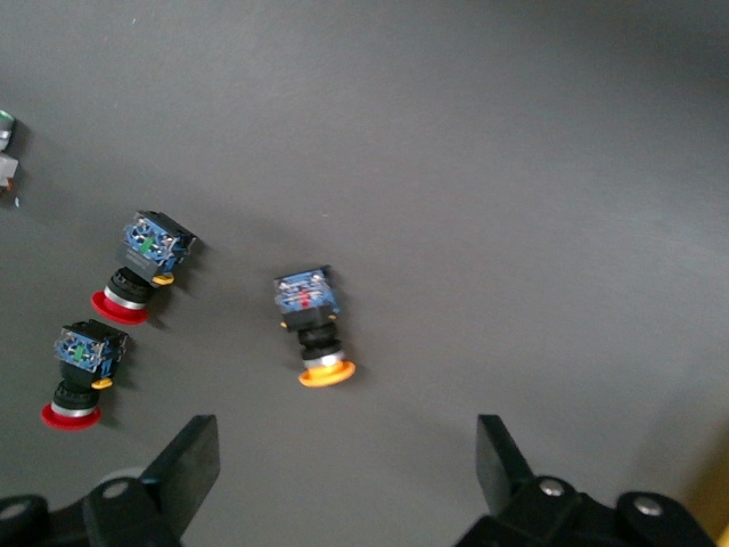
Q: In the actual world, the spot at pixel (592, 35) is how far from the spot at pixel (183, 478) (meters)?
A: 0.324 m
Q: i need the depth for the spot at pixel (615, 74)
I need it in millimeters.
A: 278 mm
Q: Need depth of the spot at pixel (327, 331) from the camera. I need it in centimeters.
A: 30.0 cm
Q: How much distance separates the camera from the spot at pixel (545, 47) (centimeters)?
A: 28.0 cm
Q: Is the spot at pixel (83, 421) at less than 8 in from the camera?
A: no
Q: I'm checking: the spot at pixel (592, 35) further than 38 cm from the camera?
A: no
